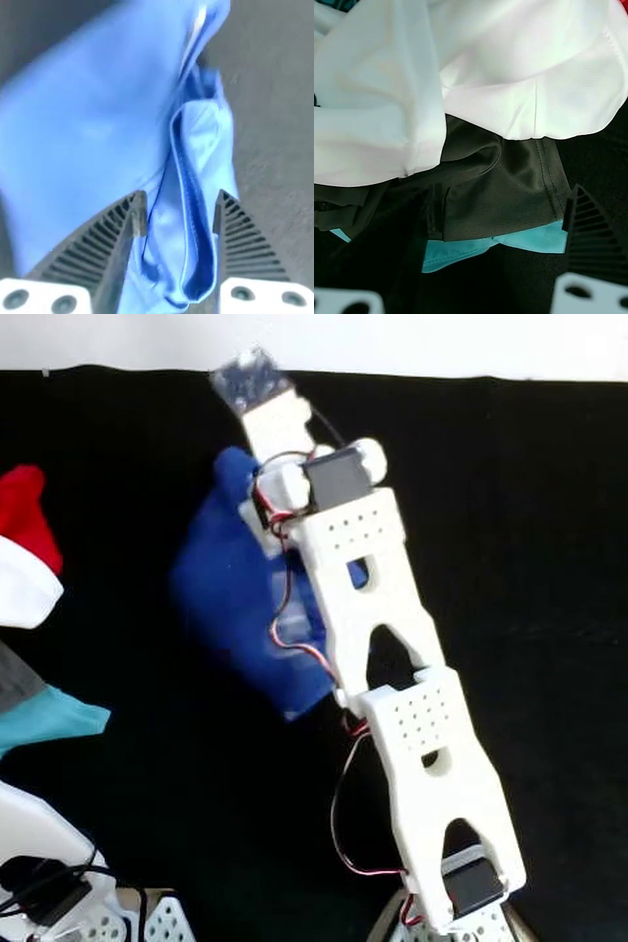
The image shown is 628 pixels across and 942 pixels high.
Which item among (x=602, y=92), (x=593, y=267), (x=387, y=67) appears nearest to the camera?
(x=593, y=267)

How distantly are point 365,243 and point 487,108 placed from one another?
0.126 meters

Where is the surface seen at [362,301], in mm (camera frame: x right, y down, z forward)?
(-24, 32, 72)

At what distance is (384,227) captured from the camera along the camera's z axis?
0.344 ft

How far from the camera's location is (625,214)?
0.289 metres

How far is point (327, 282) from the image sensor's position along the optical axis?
3.11 inches

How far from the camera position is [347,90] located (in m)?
0.154

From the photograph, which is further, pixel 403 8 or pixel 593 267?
pixel 403 8

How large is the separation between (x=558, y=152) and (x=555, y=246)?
0.080 meters

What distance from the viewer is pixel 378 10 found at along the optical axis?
0.153 meters

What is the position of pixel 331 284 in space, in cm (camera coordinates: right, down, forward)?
(-3.4, 3.1, 7.8)

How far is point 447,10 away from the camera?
0.154 meters

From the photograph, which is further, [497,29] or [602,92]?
[602,92]

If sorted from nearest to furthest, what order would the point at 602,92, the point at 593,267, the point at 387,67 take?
the point at 593,267 → the point at 387,67 → the point at 602,92

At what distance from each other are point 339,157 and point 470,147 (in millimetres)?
99

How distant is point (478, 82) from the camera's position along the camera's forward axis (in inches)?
6.77

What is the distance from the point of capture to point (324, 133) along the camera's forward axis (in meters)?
0.149

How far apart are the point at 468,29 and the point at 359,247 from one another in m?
0.110

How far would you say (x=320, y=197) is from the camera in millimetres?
208

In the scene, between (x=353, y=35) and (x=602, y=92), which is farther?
(x=602, y=92)

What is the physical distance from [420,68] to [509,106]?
0.073 metres

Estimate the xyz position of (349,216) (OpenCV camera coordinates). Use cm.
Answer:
(-8.0, 3.9, 21.2)

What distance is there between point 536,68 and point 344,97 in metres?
0.098
